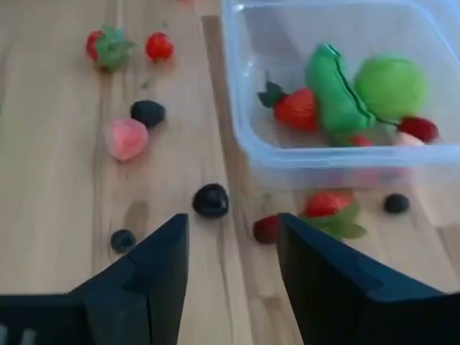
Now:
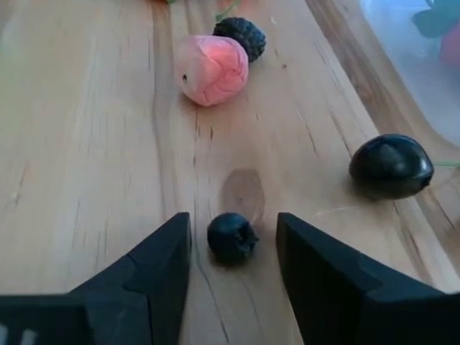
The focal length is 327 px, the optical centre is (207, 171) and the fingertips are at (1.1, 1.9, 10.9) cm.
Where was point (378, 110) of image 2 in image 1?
[231, 157]
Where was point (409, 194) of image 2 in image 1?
[219, 217]
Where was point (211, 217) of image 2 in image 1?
[114, 232]
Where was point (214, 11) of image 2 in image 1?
[142, 79]
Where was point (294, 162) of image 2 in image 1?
[169, 195]
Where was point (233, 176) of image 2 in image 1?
[133, 204]
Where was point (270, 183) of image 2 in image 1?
[153, 208]
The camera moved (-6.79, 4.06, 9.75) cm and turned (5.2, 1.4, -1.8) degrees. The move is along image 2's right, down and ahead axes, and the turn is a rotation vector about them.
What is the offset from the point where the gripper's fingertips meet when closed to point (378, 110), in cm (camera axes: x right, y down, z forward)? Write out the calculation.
Match in image 1: (231, 157)
Lens distortion: small
Without the rotation = (231, 157) rotated by (-5.2, -1.4, 1.8) degrees = (223, 187)
Disparity in x = 223 - 378 = -155 px
Pixels from centre = 223 - 207 = 16 px
Depth = (focal length * move right - pixels from centre * move ahead) / disparity = (327 * (-6.79) - 16 * 9.75) / (-155) = (-2220.33 - 156) / (-155) = -2376.33 / (-155) = 15.3 cm
Right of the camera = (x - centre x) * depth / focal length = (378 - 207) * 15.3 / 327 = 8.0 cm
Down from the camera = (y - centre y) * depth / focal length = (110 - 171) * 15.3 / 327 = -2.9 cm
Offset = (right, down, depth) - fingertips = (8.0, -2.9, 15.3) - (1.1, 1.9, 10.9) = (6.9, -4.8, 4.4) cm
If I closed now, would that point be between the fingertips? no
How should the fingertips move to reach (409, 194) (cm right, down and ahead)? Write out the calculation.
Match in image 1: (219, 217)
Lens distortion: small
Without the rotation = (219, 217) rotated by (-5.2, -1.4, 1.8) degrees = (209, 248)
Disparity in x = 209 - 409 = -200 px
Pixels from centre = 209 - 207 = 2 px
Depth = (focal length * move right - pixels from centre * move ahead) / disparity = (327 * (-6.79) - 2 * 9.75) / (-200) = (-2220.33 - 19.5) / (-200) = -2239.83 / (-200) = 11.2 cm
Right of the camera = (x - centre x) * depth / focal length = (409 - 207) * 11.2 / 327 = 6.9 cm
Down from the camera = (y - centre y) * depth / focal length = (194 - 171) * 11.2 / 327 = 0.8 cm
Offset = (right, down, depth) - fingertips = (6.9, 0.8, 11.2) - (1.1, 1.9, 10.9) = (5.8, -1.1, 0.3) cm
If I closed now, would that point be between the fingertips? no
